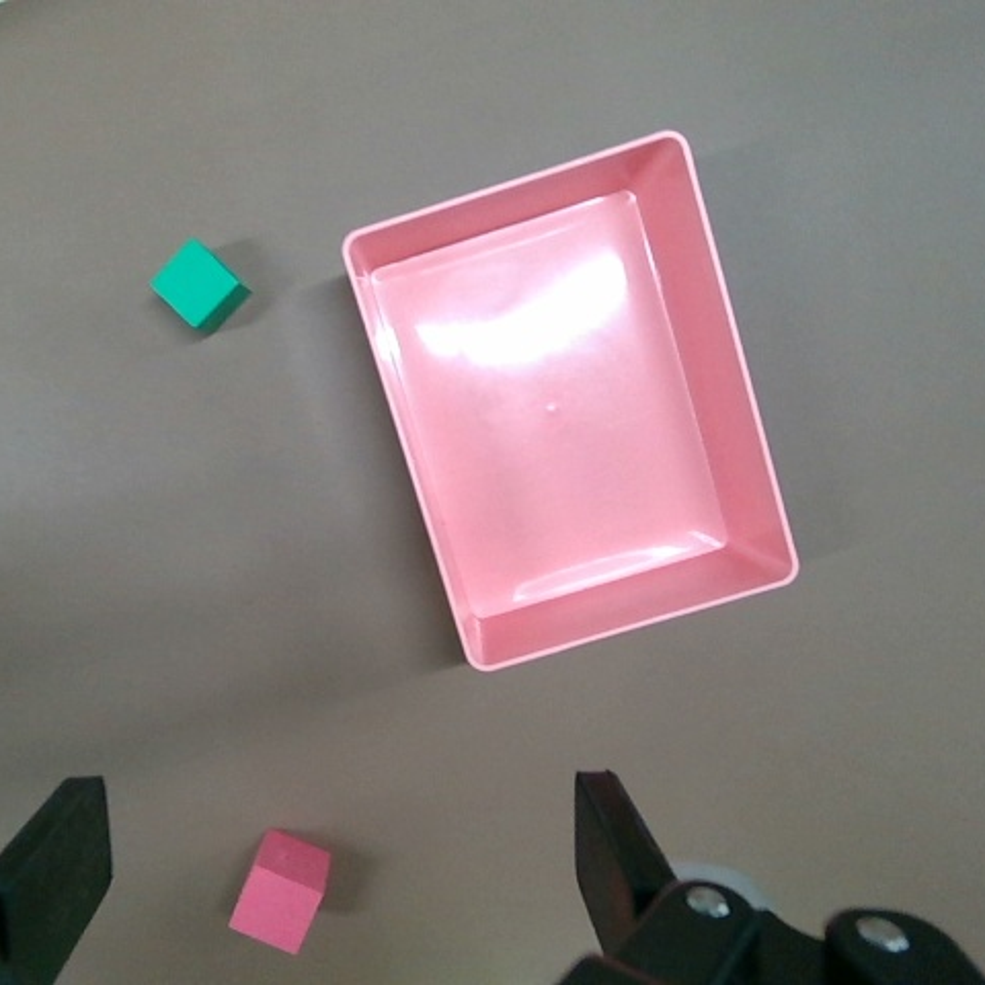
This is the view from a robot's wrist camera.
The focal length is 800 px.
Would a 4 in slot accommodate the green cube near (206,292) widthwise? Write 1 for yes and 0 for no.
1
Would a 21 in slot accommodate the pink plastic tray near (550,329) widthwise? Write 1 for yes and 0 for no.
1
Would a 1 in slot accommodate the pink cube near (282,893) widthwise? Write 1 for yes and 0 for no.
0
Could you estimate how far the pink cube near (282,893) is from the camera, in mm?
640
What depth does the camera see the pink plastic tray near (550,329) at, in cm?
63.5
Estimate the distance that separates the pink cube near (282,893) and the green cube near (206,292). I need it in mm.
480
